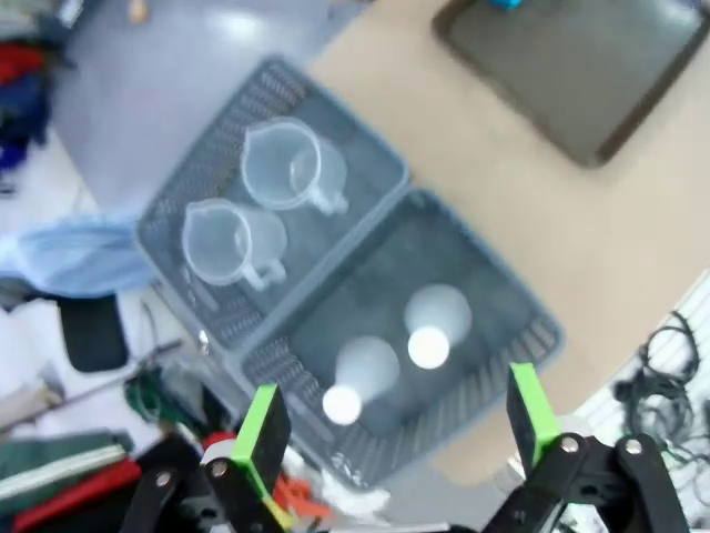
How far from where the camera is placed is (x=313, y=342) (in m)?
0.552

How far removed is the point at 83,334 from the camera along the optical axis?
1.358 m

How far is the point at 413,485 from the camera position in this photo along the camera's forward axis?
1.491 meters

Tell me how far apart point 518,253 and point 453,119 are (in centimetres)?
18.9

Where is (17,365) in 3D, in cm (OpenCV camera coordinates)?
(-264.1, 71.8, 224.8)

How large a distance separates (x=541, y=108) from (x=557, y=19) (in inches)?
5.51

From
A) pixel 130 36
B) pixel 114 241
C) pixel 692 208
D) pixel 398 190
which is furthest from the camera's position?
pixel 130 36

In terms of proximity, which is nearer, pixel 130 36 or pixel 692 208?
pixel 692 208

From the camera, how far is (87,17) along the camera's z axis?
173.2 cm

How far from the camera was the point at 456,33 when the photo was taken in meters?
0.459

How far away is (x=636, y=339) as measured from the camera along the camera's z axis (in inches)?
17.53

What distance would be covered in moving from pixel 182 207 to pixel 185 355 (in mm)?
1329

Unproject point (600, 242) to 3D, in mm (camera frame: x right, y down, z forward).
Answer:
(307, -39, 448)

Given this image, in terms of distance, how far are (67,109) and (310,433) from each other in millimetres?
2516

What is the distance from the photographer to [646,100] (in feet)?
1.290

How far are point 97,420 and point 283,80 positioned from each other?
239.3 centimetres

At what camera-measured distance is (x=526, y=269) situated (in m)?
0.477

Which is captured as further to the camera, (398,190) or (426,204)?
(426,204)

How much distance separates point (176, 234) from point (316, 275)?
25.9 centimetres

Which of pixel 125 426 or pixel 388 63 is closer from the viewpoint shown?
pixel 388 63

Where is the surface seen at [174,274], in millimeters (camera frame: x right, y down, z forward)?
(-235, 2, 481)

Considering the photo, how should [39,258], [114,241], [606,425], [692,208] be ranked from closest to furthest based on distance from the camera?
[692,208] < [606,425] < [39,258] < [114,241]

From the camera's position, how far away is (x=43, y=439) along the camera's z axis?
2.713 feet
